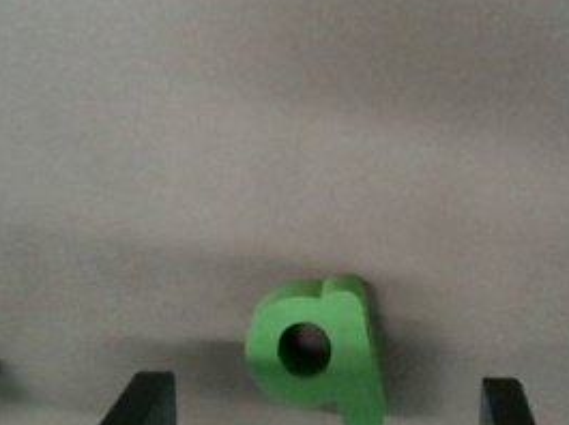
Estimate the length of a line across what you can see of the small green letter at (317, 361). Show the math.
Physical span ≈ 2.4 cm
Edge pixels: (253, 372), (373, 353)
Span in pixels = √((373 − 253)² + (372 − 353)²) = 121 px
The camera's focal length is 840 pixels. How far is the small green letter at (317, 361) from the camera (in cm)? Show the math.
Depth = focal length × physical span / span in pixels = 840 × 2.4 / 121 = 16.7 cm
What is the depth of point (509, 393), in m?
0.150
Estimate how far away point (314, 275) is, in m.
0.166
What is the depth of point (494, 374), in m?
0.172
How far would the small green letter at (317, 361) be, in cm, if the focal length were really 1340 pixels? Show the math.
Depth = focal length × physical span / span in pixels = 1340 × 2.4 / 121 = 26.6 cm
